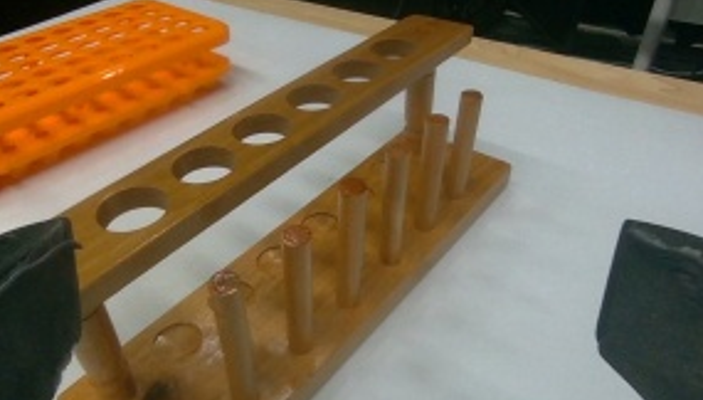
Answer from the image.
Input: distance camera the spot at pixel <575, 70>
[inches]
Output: roughly 19.0 inches
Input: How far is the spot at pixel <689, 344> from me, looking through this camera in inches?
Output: roughly 3.0 inches
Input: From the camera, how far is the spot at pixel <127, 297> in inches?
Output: roughly 9.6 inches
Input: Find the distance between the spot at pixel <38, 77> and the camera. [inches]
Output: roughly 13.0 inches
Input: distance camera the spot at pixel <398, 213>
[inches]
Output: roughly 8.8 inches
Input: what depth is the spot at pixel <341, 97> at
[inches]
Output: roughly 8.6 inches
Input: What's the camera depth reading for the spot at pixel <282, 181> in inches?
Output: roughly 12.6 inches
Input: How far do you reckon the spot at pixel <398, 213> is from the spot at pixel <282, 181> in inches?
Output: roughly 4.5 inches
